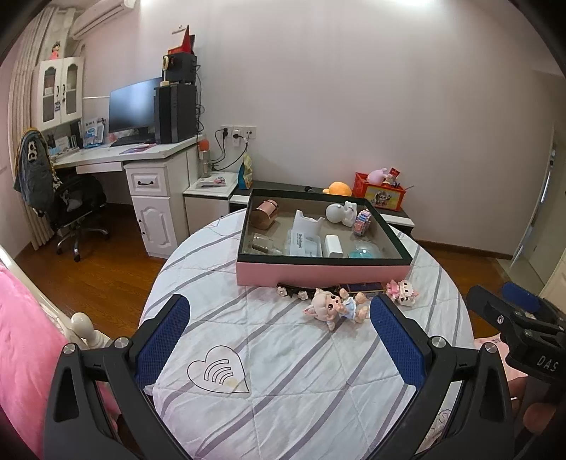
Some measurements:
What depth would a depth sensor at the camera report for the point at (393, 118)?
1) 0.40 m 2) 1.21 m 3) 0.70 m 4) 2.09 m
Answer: 2
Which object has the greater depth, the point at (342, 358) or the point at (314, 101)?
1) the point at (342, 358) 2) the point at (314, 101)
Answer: 2
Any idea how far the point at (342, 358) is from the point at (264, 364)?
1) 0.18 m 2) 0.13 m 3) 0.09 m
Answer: 3
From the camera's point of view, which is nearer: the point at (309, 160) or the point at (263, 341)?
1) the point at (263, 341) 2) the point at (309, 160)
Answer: 1
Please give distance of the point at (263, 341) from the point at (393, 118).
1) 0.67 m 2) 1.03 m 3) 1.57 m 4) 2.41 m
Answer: 3
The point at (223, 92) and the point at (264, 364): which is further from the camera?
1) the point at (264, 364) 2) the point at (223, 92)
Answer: 2
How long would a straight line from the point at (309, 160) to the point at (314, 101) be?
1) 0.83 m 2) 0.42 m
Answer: 2
